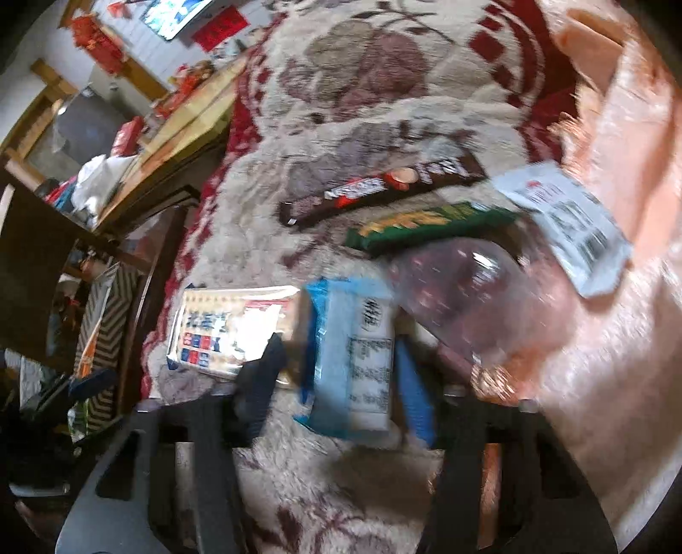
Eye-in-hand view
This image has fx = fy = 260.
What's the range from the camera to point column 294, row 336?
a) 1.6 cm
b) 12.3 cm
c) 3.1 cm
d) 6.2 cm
b)

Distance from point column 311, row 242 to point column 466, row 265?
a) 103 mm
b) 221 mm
a)

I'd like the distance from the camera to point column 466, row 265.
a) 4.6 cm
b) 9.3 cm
b)

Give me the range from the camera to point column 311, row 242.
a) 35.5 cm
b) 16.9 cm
b)

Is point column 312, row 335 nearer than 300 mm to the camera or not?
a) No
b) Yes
b)

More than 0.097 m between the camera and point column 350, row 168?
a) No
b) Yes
b)

